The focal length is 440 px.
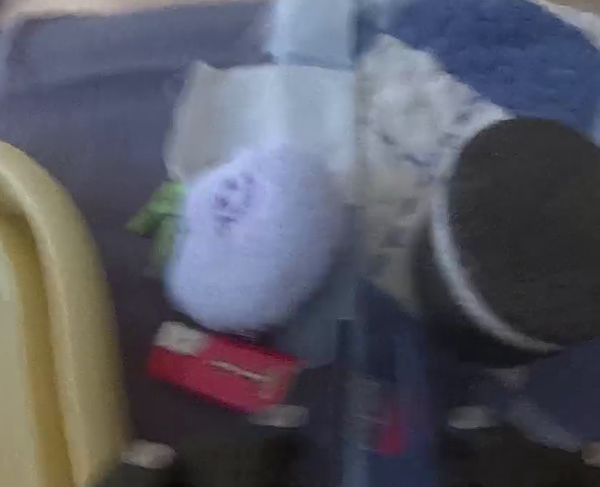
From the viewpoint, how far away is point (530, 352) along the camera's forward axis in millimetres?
93

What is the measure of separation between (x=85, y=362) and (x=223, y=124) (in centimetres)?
10.1

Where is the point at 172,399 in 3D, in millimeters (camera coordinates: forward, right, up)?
(120, -39, -46)

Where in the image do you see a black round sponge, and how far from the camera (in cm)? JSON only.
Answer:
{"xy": [545, 244], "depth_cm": 8.9}

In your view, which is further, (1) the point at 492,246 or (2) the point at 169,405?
(2) the point at 169,405

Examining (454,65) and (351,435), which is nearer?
(351,435)

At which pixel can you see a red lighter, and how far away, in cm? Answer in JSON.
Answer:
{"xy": [224, 371], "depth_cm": 11.5}

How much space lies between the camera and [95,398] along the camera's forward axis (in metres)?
0.096

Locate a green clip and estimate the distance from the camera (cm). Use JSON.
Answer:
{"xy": [157, 211], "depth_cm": 14.6}

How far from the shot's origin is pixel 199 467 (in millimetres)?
73

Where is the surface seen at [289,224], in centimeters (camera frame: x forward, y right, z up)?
(11.2, -0.3, 0.5)

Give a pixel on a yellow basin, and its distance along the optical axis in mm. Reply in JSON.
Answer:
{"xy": [46, 266], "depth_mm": 110}

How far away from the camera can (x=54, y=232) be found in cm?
11.5

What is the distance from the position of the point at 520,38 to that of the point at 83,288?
211 mm

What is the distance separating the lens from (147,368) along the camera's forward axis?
0.395 ft

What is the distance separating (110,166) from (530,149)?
0.475 ft

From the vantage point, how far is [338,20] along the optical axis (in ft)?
0.578

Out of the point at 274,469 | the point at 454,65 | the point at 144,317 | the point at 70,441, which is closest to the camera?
the point at 274,469

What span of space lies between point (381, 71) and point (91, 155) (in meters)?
0.123

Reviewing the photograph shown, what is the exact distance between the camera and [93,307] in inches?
4.23

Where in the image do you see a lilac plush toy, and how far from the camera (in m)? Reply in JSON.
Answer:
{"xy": [258, 237], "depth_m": 0.112}

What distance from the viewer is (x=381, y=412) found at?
0.379 ft
